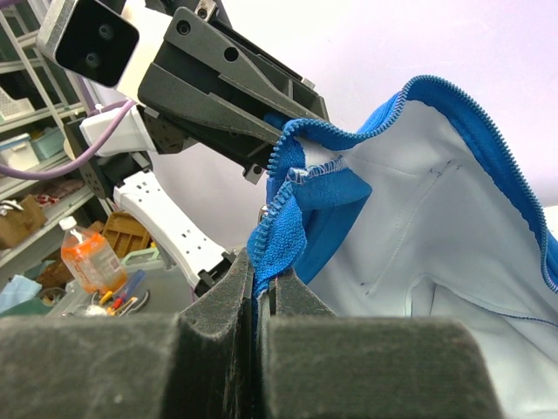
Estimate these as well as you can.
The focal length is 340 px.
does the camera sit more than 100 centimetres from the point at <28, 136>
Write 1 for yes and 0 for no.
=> 1
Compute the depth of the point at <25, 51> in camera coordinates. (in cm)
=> 222.1
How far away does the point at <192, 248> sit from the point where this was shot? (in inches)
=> 20.0
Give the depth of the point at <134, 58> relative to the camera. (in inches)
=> 8.1
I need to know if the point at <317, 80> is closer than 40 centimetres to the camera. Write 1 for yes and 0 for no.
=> 0
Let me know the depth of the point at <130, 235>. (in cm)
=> 229.9
